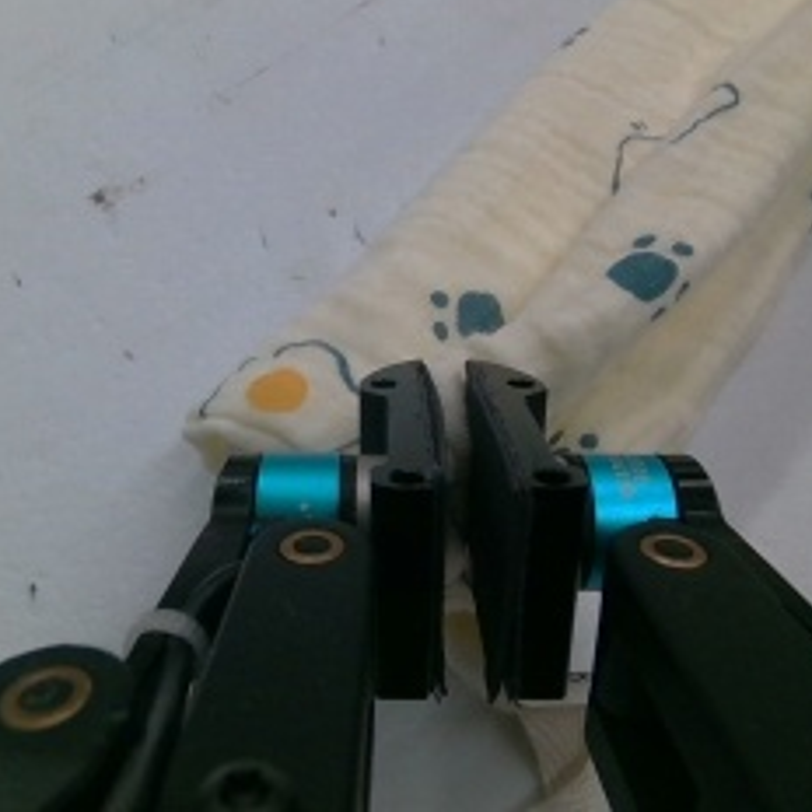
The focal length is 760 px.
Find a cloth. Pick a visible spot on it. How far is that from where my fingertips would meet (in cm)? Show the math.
Where the fingertips would meet: at (436, 442), depth ≈ 11.4 cm
Cloth: at (586, 260), depth ≈ 14.5 cm
Ahead = object depth - fingertip depth = 14.5 - 11.4 = 3.1 cm
Right of the fingertips ≈ 3.1 cm
Down from the fingertips ≈ -3.3 cm
Distance = √(ahead² + right² + down²) = √(3.1² + 3.1² + (-3.3)²) = 5.5 cm
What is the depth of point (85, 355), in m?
0.150
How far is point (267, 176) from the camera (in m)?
0.176
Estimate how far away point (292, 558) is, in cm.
6.9
